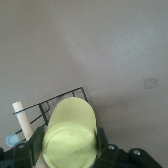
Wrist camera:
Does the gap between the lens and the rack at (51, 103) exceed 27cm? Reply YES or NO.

YES.

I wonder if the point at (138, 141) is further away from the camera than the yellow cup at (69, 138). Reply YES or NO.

YES.

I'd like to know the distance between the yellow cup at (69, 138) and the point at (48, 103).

25.8cm.

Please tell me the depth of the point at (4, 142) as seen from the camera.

41.4cm.

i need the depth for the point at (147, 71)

32.1cm.

